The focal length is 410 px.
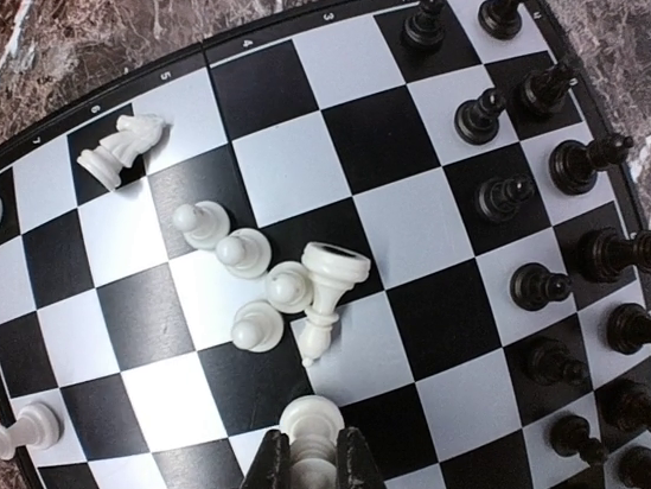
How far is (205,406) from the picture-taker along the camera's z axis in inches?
4.93

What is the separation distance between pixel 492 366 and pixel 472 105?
8.6 centimetres

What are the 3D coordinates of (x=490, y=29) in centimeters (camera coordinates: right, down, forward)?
(6.3, -8.1, 13.0)

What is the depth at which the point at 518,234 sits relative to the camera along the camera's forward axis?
126 millimetres

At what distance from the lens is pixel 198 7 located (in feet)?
0.509

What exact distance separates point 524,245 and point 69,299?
163mm

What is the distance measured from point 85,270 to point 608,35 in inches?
10.02

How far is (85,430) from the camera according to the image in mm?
126

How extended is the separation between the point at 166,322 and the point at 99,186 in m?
0.056

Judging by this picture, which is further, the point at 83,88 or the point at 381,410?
the point at 83,88

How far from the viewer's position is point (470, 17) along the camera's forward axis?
0.134m

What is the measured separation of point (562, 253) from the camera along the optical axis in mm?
125

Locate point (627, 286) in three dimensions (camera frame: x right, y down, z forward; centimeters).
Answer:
(11.4, 1.6, 12.3)

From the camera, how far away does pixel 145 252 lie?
130 millimetres

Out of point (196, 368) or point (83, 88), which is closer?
point (196, 368)

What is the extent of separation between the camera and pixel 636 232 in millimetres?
125

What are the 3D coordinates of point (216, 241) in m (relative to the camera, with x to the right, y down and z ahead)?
(-0.034, -0.001, 0.125)

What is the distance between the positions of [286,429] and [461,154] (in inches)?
4.03

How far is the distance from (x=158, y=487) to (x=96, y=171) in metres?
0.115

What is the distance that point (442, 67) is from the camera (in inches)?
5.20
